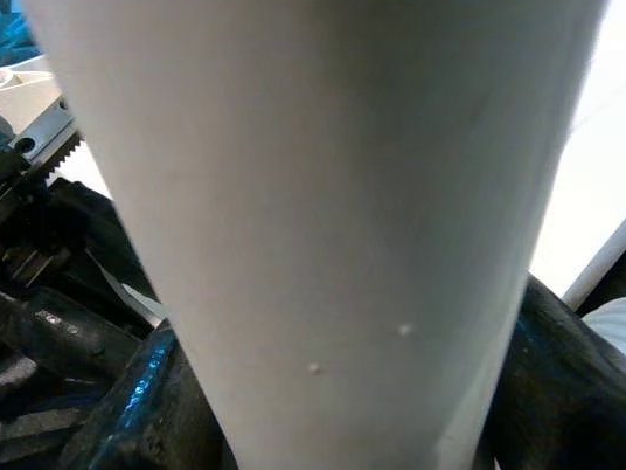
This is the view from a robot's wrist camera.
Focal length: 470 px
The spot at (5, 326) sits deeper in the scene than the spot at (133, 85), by 6.6 cm.
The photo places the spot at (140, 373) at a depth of 6.4 cm.
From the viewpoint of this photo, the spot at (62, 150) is 12.5 cm away.
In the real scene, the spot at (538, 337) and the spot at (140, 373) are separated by 5.4 cm, point to point.
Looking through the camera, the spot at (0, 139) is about 11.6 cm away.
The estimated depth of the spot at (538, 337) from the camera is 6.4 cm.
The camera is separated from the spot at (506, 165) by 5.7 cm.
